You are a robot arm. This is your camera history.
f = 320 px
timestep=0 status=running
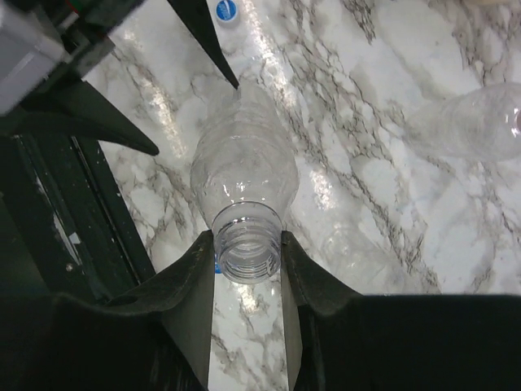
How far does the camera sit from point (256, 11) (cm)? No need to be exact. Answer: 40 cm.
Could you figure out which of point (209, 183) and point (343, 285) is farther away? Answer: Point (209, 183).
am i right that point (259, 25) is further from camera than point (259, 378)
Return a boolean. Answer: False
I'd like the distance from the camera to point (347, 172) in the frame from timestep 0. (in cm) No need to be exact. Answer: 42 cm.
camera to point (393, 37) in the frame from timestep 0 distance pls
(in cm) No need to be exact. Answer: 39 cm.
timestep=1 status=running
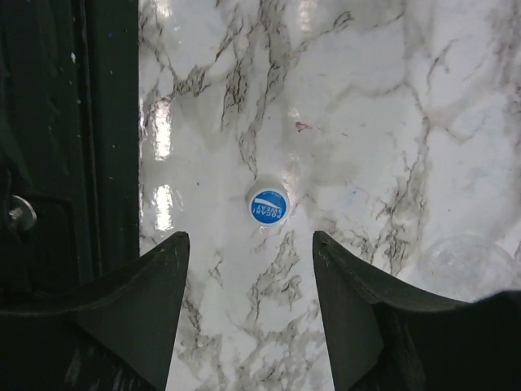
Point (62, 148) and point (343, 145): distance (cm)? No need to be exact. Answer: 19 cm.
